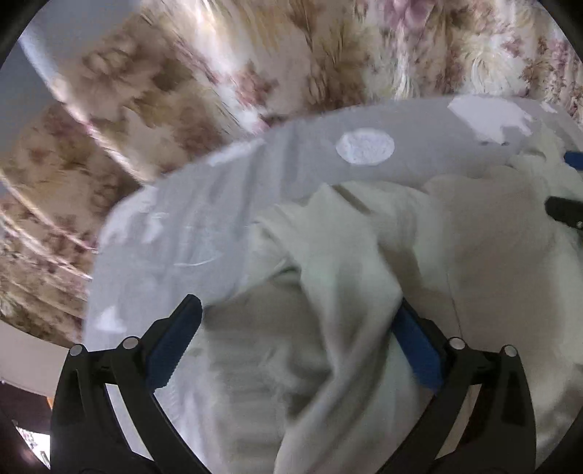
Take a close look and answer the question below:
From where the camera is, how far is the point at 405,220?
0.109 m

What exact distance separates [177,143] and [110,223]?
186 mm

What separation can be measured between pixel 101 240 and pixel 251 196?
0.312 meters

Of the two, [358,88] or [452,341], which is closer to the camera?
[452,341]

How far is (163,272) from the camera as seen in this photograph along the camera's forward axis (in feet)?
0.678

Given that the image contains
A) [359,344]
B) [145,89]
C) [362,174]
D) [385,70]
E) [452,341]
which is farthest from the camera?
[385,70]

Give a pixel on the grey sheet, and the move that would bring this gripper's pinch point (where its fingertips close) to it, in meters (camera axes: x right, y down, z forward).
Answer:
(299,146), offset (0.009, -0.129, 0.100)

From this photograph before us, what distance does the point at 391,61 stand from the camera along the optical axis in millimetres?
243

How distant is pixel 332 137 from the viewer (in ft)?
0.733

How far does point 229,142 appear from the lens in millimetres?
371

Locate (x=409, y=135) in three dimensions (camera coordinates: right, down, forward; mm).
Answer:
(124, -103, 196)

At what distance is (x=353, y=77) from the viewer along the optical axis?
0.316 metres

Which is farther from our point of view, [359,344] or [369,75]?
[369,75]

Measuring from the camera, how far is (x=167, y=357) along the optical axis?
0.231 ft

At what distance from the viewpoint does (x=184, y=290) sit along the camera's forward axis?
0.619ft

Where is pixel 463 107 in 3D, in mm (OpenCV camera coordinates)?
(228, -168, 196)

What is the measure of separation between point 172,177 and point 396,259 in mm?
305

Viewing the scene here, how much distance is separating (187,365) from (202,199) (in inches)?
6.83
